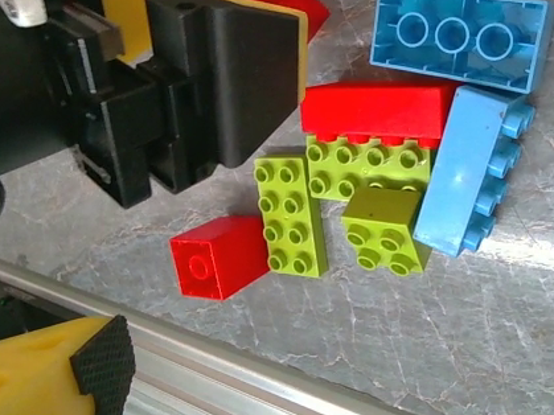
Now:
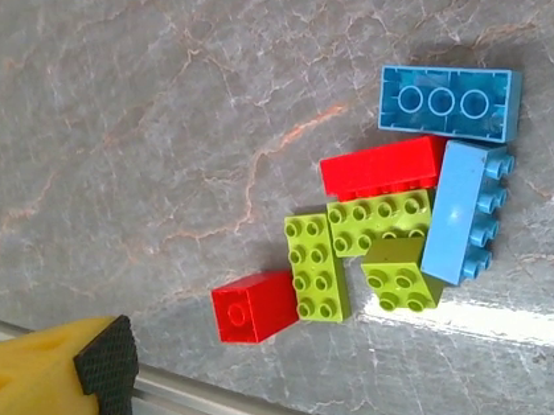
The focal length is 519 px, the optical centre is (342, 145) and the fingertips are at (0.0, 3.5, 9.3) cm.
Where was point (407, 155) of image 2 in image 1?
[407, 103]
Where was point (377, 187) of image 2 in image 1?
[367, 134]
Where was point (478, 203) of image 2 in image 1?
[489, 165]
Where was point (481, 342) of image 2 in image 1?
[474, 311]
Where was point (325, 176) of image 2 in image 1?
[304, 114]
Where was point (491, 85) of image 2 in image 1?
[517, 18]
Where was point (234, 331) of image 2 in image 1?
[196, 284]
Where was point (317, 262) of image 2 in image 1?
[292, 212]
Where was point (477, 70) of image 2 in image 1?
out of view
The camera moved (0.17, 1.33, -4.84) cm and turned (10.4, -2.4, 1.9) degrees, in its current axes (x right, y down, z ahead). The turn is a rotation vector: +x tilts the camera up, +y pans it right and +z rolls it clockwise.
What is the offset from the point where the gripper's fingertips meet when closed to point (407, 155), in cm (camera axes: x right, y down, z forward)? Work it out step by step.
Same point in image 1: (407, 103)
Lens distortion: small
With the camera's turn undone = (407, 103) rotated by (-10.4, 2.4, -1.9) degrees = (430, 195)
Disparity in y = 195 - 155 = 40 px
Pixels from centre = 195 - 145 = 50 px
Depth = (focal length * move down - pixels from centre * move ahead) / disparity = (519 * 1.33 - 50 * (-4.84)) / 40 = (690.27 - (-242)) / 40 = 932.27 / 40 = 23.3 cm
Right of the camera = (x - centre x) * depth / focal length = (407 - 342) * 23.3 / 519 = 2.9 cm
Down from the camera = (y - centre y) * depth / focal length = (155 - 145) * 23.3 / 519 = 0.4 cm
Offset = (right, down, depth) - fingertips = (2.9, 0.4, 23.3) - (0.0, 3.5, 9.3) = (2.9, -3.1, 14.0) cm
Is that point where the fingertips would close? no
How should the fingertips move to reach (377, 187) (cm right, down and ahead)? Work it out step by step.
Same point in image 1: (367, 134)
Lens distortion: small
With the camera's turn undone = (367, 134) rotated by (-10.4, 2.4, -1.9) degrees = (391, 228)
Disparity in y = 228 - 187 = 41 px
Pixels from centre = 228 - 145 = 83 px
Depth = (focal length * move down - pixels from centre * move ahead) / disparity = (519 * 1.33 - 83 * (-4.84)) / 41 = (690.27 - (-401.72)) / 41 = 1091.99 / 41 = 26.6 cm
Right of the camera = (x - centre x) * depth / focal length = (377 - 342) * 26.6 / 519 = 1.8 cm
Down from the camera = (y - centre y) * depth / focal length = (187 - 145) * 26.6 / 519 = 2.2 cm
Offset = (right, down, depth) - fingertips = (1.8, 2.2, 26.6) - (0.0, 3.5, 9.3) = (1.8, -1.3, 17.3) cm
Is that point where the fingertips would close? no
